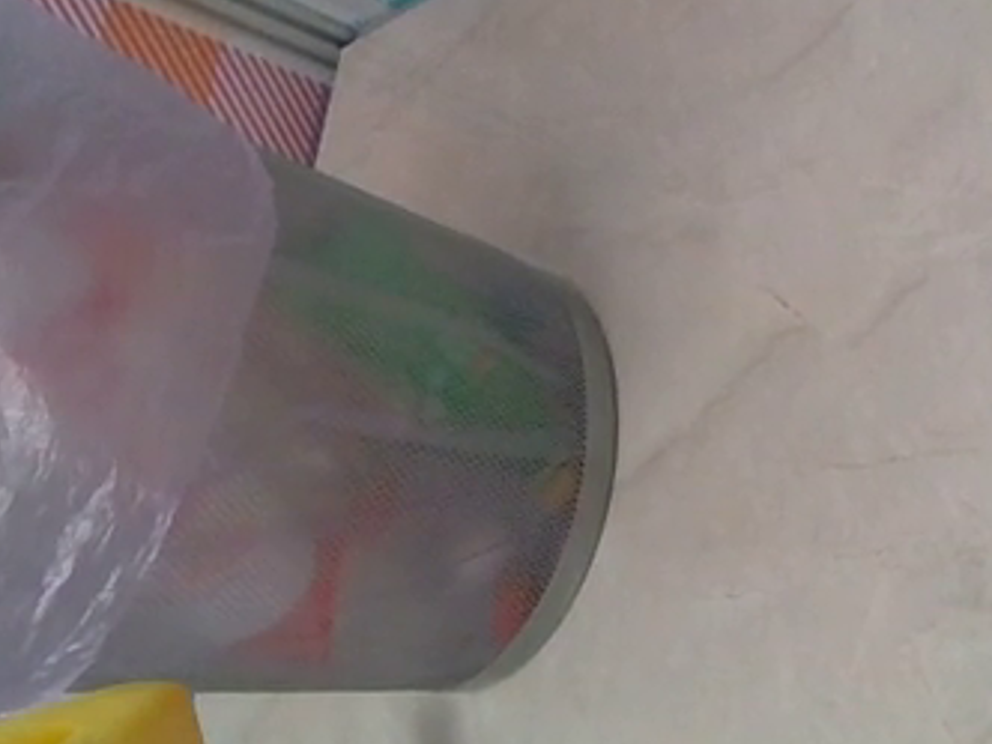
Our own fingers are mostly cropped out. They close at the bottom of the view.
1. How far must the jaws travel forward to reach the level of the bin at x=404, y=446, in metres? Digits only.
0.311
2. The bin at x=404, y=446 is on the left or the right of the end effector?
left
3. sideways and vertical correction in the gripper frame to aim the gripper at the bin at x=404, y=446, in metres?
left 0.090 / down 0.177
